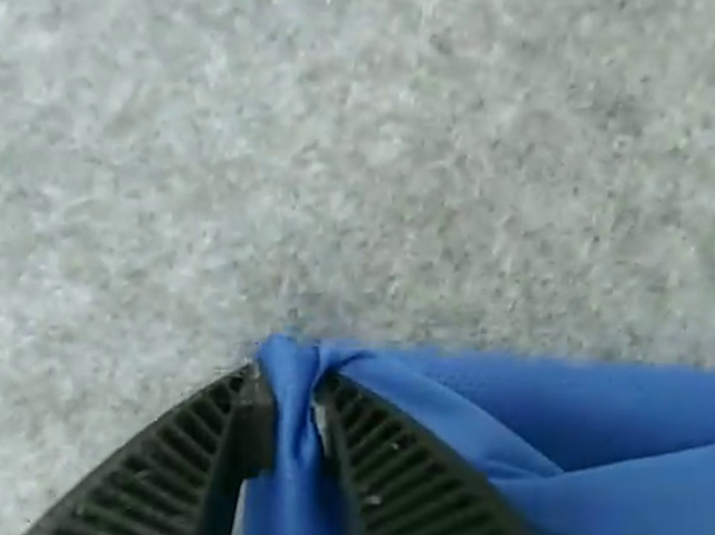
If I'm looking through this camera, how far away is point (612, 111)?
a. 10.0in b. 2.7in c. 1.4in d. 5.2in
d
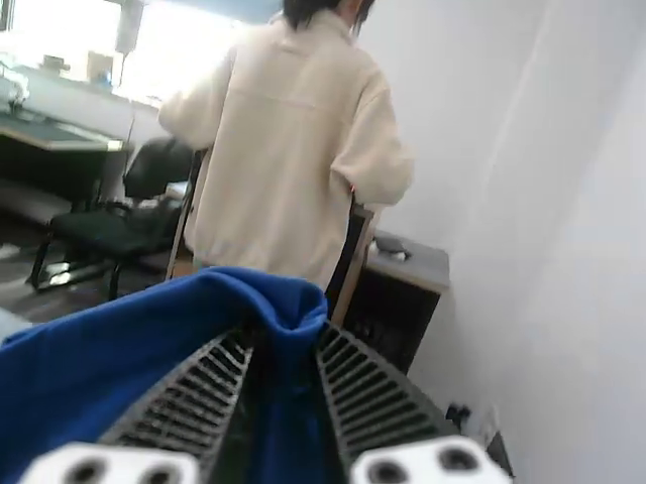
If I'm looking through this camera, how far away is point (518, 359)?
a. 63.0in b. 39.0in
a
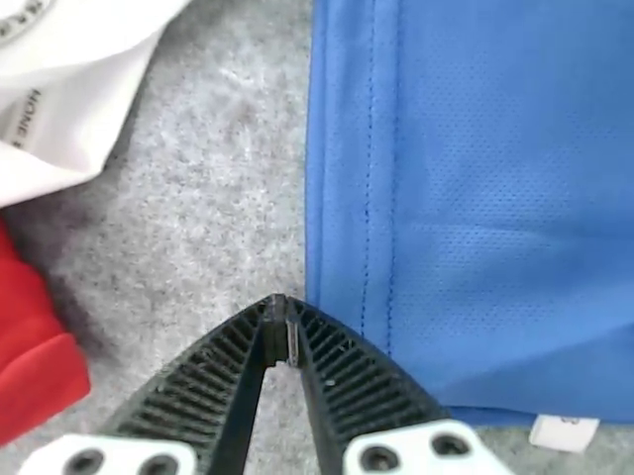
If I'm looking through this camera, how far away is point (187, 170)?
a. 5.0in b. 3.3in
a
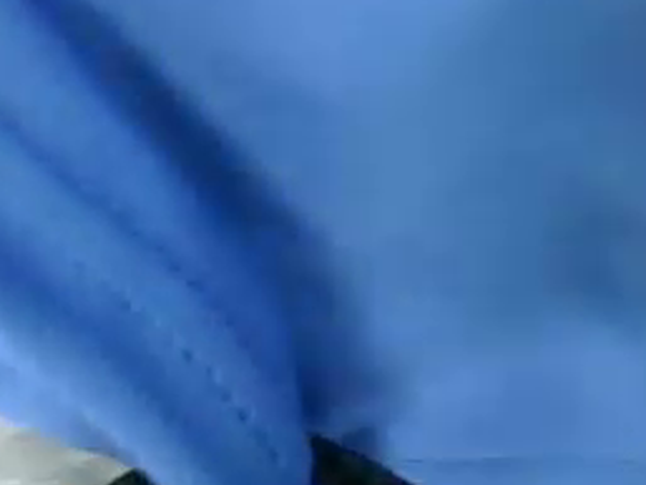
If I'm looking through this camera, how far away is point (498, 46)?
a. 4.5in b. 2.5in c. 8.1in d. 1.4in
a
